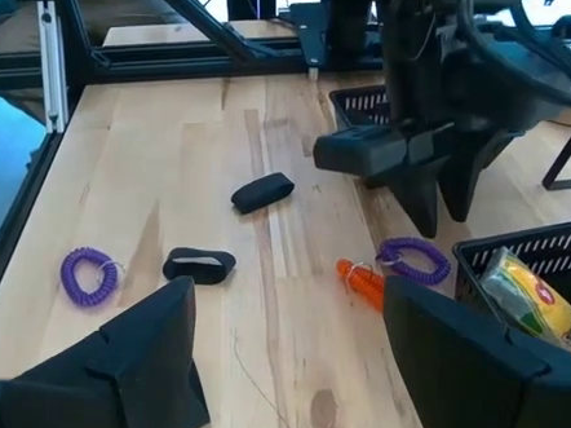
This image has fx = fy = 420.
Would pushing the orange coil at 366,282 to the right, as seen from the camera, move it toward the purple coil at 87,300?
no
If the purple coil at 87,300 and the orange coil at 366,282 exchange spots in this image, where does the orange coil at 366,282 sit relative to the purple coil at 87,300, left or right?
left
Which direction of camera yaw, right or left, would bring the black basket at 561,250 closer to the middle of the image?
right
